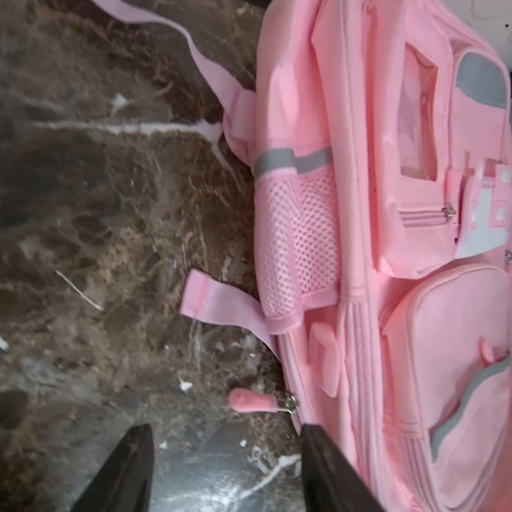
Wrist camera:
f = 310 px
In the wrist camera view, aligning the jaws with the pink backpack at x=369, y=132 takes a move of 7.9 cm right and 7.4 cm up.
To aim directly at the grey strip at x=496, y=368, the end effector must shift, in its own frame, down.
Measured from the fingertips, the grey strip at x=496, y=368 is 30.0 cm away.
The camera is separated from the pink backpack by 16.7 cm.
